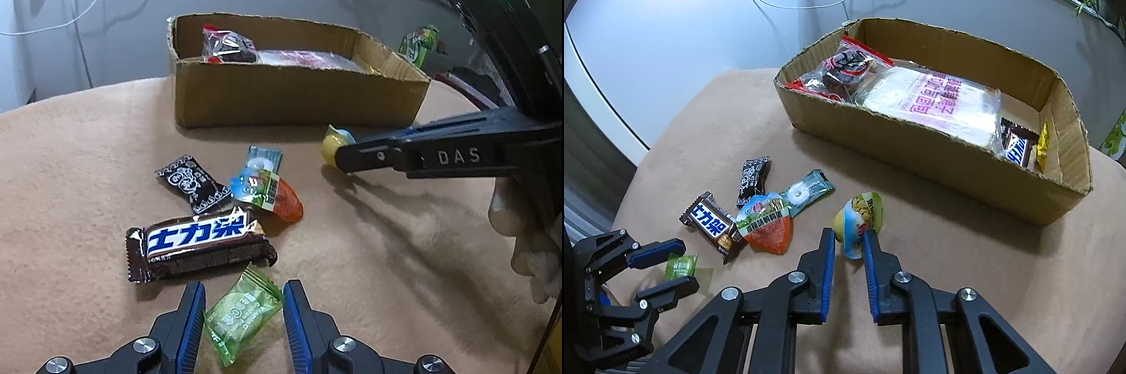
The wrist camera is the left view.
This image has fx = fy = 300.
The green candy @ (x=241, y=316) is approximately 0.021 m in width.
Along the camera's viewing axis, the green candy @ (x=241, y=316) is 0.116 m out.
